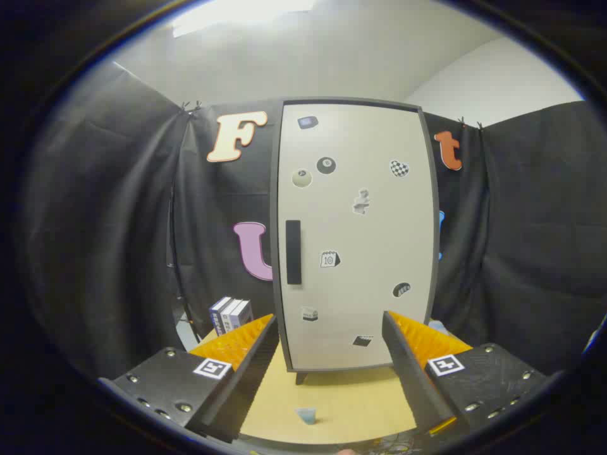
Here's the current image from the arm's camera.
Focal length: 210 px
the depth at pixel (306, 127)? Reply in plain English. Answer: Pixel (306, 127) is at a depth of 40.8 centimetres.
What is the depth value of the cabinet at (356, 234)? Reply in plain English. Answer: The depth of the cabinet at (356, 234) is 40.0 centimetres.
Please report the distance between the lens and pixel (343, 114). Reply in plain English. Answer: Pixel (343, 114) has a depth from the camera of 40.3 centimetres.
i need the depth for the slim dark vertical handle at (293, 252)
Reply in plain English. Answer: Looking through the camera, the slim dark vertical handle at (293, 252) is about 40.4 centimetres away.
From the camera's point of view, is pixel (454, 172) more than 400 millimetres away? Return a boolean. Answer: true
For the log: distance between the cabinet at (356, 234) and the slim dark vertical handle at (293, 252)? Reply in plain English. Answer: distance from the cabinet at (356, 234) to the slim dark vertical handle at (293, 252) is roughly 13.2 centimetres
